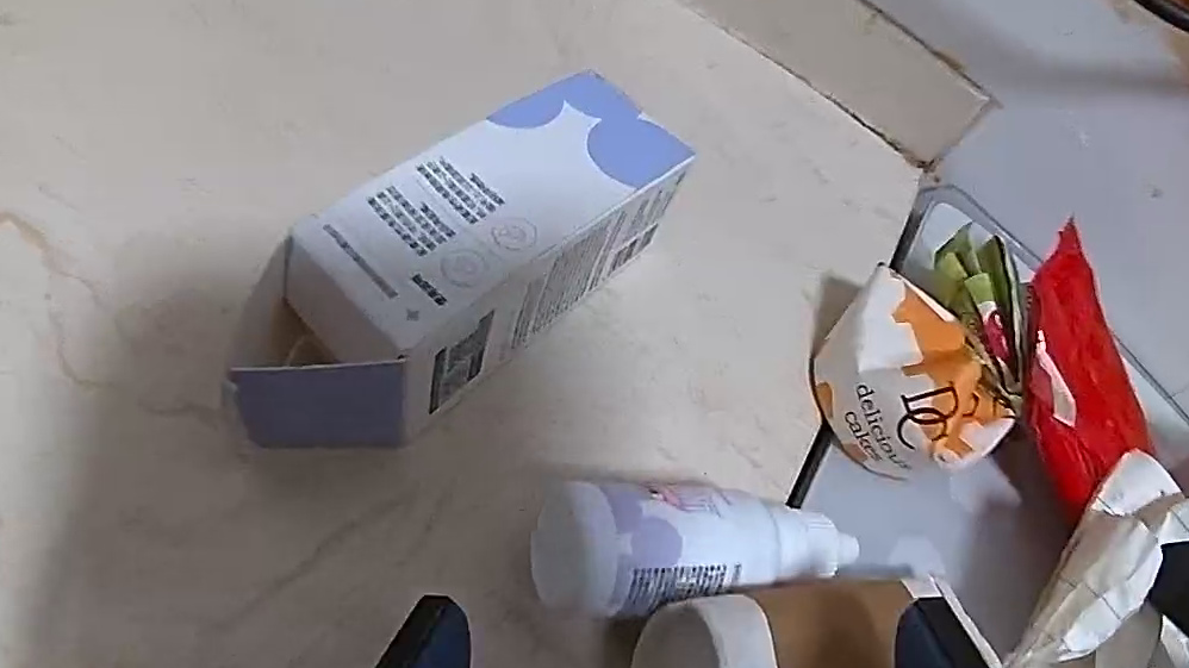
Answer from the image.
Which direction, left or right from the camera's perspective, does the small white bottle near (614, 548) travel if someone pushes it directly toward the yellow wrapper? right
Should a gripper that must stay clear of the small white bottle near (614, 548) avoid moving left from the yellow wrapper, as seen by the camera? yes
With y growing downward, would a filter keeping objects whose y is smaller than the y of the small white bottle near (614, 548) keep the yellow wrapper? yes
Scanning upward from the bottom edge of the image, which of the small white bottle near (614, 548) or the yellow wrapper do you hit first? the small white bottle
